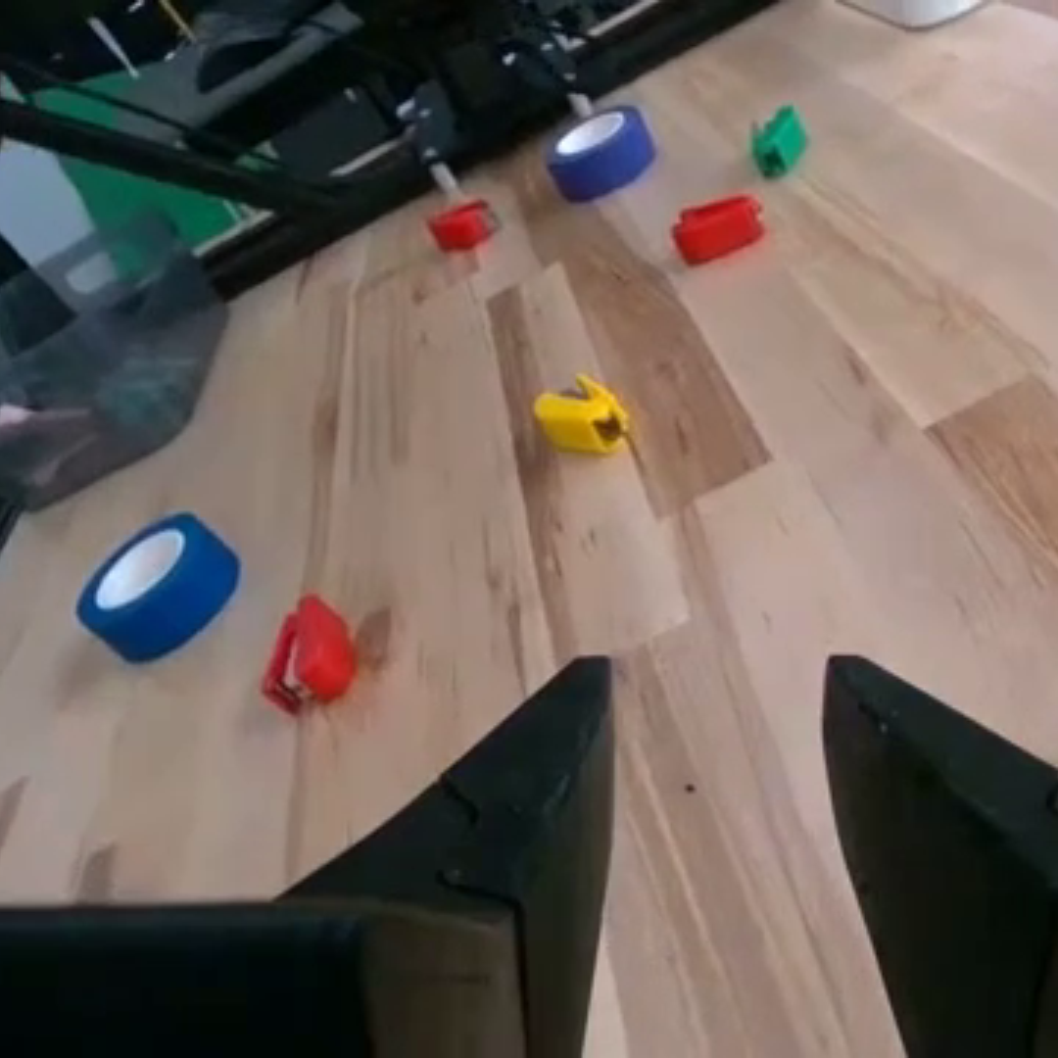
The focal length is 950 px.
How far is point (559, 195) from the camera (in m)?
0.56
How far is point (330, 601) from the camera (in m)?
0.36
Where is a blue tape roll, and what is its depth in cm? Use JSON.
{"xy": [163, 586], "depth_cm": 37.9}
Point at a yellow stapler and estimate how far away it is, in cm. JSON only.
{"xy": [580, 412], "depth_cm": 35.2}
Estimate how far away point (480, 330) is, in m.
0.48
